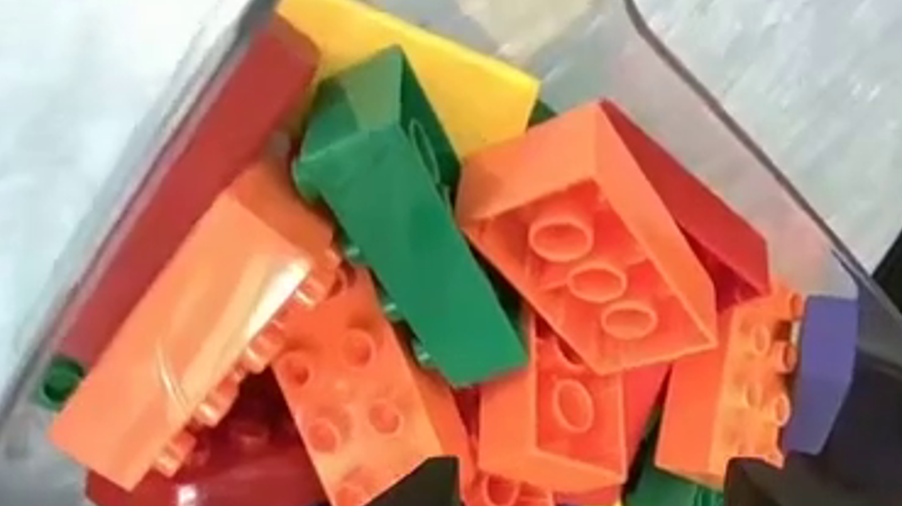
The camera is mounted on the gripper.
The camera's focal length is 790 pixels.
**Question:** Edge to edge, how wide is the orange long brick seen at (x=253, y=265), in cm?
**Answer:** It's about 2.4 cm across.

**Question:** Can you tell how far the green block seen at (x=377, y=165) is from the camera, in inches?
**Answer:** 5.6 in, roughly.

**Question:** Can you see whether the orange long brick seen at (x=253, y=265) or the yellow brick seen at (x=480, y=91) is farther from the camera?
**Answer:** It's the yellow brick.

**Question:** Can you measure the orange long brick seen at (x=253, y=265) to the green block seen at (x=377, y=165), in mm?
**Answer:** Best guess: 29 mm.

